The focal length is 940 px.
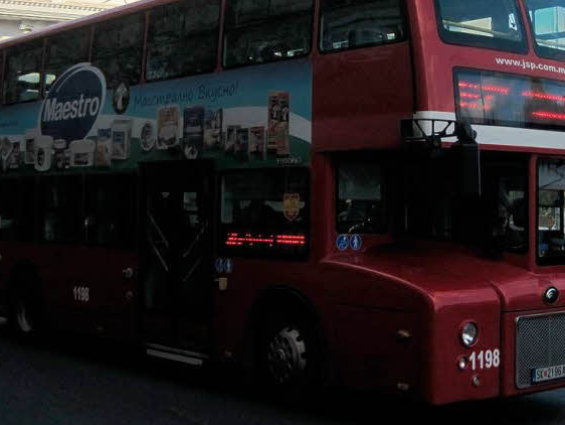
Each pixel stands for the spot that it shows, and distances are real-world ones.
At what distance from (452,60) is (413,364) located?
2359 mm

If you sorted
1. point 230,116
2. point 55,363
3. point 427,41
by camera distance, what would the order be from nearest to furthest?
point 427,41
point 230,116
point 55,363

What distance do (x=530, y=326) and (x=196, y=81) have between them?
438 cm

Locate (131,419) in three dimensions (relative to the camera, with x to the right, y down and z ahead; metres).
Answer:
(-1.27, 1.75, 8.32)

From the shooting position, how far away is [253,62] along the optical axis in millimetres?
9073

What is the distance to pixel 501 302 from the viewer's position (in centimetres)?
725

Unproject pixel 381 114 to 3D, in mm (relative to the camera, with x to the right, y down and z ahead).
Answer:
(797, -791, 7538)

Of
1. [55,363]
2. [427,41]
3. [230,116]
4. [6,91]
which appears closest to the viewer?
[427,41]

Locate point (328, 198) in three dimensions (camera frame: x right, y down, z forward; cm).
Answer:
(39, -12, 811)

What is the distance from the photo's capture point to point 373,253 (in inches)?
307

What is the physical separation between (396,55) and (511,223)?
1697 millimetres

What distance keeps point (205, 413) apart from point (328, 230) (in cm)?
196

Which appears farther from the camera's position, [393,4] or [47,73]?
[47,73]

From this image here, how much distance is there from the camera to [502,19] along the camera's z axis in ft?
25.6

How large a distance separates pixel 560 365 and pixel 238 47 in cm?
430

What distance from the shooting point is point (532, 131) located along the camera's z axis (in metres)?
7.60

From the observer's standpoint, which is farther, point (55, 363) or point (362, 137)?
point (55, 363)

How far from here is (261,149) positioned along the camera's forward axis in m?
8.87

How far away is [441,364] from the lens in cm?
698

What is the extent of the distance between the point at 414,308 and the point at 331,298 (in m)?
1.03

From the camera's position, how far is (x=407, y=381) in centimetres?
718

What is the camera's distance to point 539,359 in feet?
24.7

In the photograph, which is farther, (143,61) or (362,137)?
(143,61)
